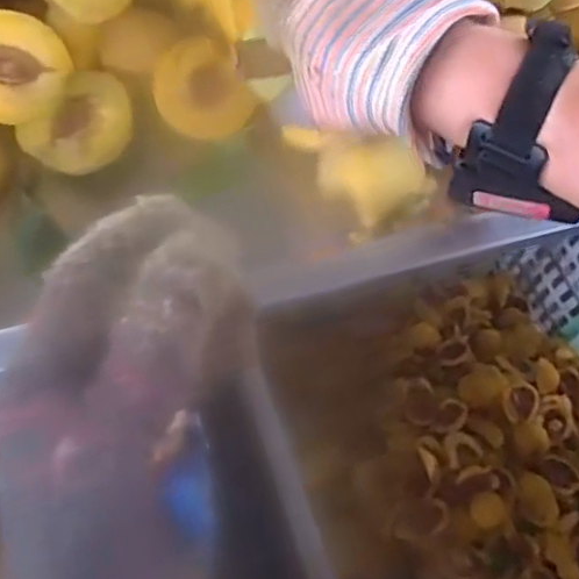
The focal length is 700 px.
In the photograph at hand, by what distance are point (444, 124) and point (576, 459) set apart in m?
0.459

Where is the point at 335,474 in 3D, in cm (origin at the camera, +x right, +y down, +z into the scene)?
(4.1, 15.3, 63.0)

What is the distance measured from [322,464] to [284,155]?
11.63 inches

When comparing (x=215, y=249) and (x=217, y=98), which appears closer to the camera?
(x=215, y=249)

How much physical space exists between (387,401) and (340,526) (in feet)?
0.401

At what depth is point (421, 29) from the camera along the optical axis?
31.0 centimetres

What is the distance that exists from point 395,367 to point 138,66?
390mm

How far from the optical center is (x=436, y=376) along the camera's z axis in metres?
0.691

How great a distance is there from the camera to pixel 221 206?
477 millimetres

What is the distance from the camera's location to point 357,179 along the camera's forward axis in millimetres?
427

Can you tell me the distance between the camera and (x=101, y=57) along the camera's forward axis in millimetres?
449

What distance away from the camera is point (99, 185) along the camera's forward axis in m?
0.457

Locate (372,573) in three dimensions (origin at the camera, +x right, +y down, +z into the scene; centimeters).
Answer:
(6.8, 21.9, 59.5)

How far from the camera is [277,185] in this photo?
0.470 m

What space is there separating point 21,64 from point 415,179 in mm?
249

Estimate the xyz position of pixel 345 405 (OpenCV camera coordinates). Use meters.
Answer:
(0.054, 0.102, 0.666)

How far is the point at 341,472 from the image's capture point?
0.632 m

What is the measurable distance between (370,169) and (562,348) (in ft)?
1.183

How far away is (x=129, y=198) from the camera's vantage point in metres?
0.469
